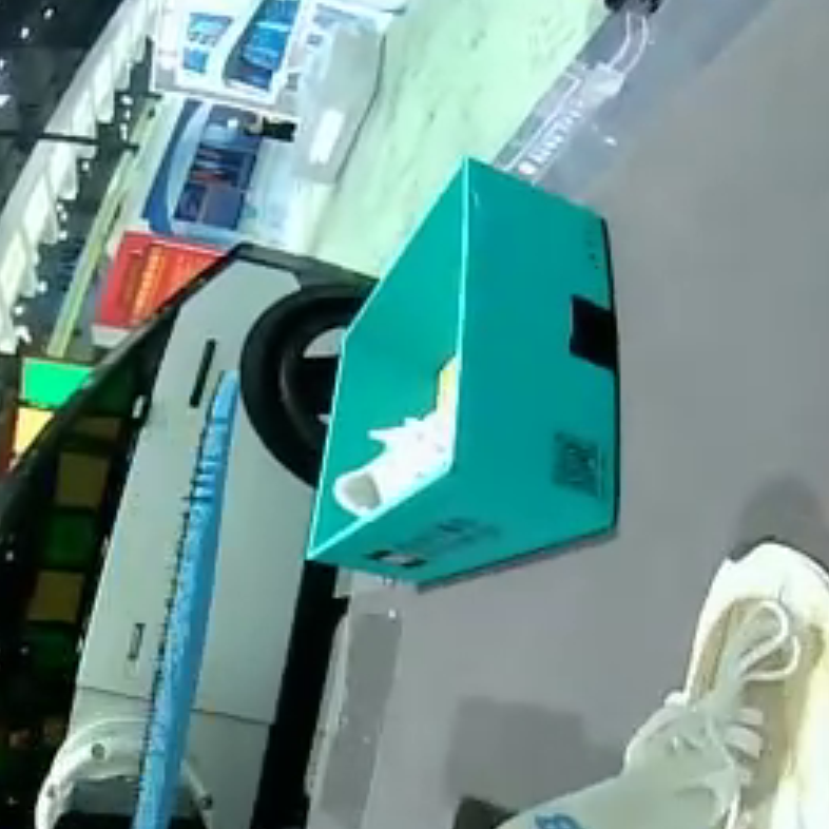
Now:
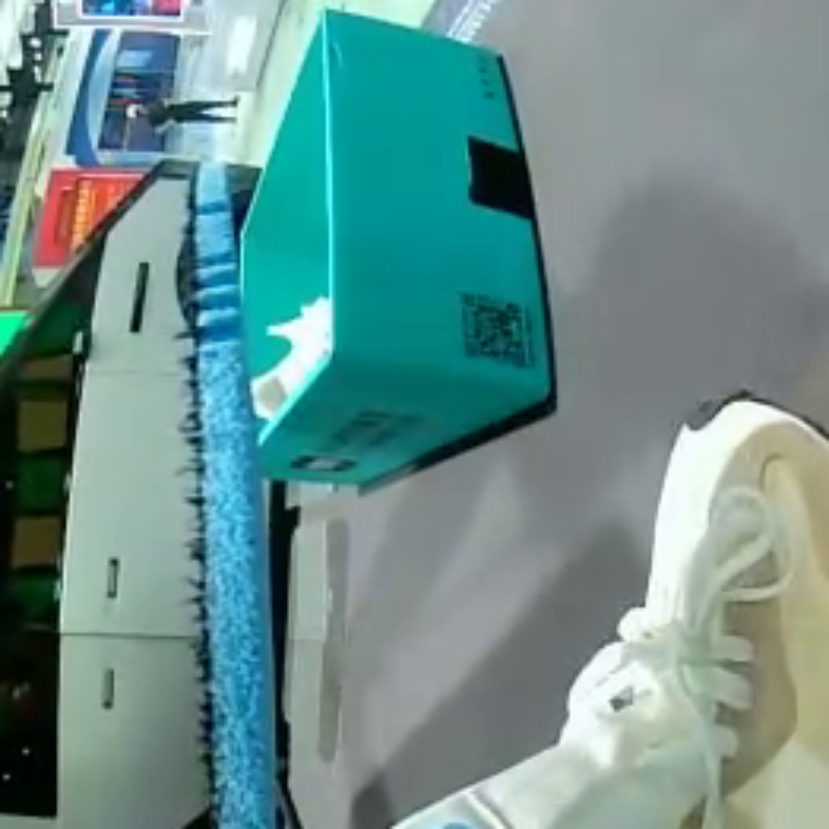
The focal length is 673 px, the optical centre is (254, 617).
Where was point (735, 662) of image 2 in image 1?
[751, 725]
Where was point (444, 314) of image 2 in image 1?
[540, 446]
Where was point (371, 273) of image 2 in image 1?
[487, 404]
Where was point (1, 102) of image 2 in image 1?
[86, 154]
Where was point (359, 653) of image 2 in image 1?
[396, 735]
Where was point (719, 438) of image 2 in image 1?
[752, 569]
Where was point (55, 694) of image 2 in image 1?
[56, 746]
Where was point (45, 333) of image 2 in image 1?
[105, 394]
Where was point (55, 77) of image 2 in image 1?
[141, 138]
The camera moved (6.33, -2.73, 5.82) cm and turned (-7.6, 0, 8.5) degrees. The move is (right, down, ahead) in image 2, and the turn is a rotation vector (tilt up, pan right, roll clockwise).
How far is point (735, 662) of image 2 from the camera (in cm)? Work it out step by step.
Same point in image 1: (751, 725)
Lens distortion: too large to triangulate
Depth ≈ 15.0 cm
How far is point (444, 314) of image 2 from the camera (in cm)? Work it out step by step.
Same point in image 1: (540, 446)
Lens distortion: too large to triangulate
Depth ≈ 33.9 cm
